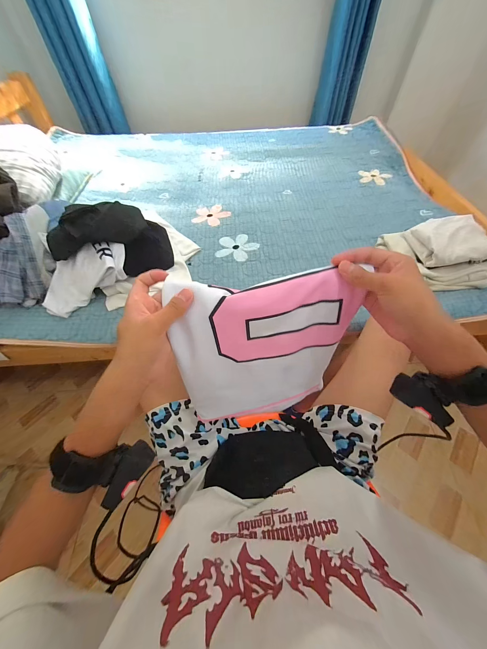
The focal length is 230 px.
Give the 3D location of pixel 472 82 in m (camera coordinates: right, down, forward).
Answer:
(1.287, -1.363, 1.306)

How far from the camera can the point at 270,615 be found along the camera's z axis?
7.87 inches

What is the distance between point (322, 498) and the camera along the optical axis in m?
0.318

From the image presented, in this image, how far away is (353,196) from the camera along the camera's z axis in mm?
1022

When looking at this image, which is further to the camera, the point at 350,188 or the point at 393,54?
the point at 393,54

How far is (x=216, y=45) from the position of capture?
1481mm

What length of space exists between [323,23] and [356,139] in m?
0.682

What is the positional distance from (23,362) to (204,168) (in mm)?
1130

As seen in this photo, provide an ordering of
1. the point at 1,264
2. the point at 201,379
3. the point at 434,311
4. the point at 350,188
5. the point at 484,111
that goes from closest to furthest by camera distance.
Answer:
the point at 434,311 → the point at 201,379 → the point at 1,264 → the point at 350,188 → the point at 484,111

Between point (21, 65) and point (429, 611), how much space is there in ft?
8.097

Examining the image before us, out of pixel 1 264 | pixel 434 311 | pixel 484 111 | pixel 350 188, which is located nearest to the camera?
pixel 434 311

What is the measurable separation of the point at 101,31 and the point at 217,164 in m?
1.122

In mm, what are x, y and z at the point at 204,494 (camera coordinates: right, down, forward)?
(-54, 233, 318)

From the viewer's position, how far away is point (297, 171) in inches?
45.48

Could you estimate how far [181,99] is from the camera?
1.659 metres

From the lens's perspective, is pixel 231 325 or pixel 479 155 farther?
pixel 479 155

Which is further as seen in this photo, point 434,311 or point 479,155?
point 479,155

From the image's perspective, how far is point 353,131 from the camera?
1.367 meters

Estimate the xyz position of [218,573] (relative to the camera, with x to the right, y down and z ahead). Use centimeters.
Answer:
(-2.6, 25.8, 24.0)

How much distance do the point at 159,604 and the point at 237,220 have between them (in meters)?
0.987

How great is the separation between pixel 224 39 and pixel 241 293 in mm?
2128

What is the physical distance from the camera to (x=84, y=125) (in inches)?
57.47

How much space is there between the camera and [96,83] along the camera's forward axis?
1.319 m
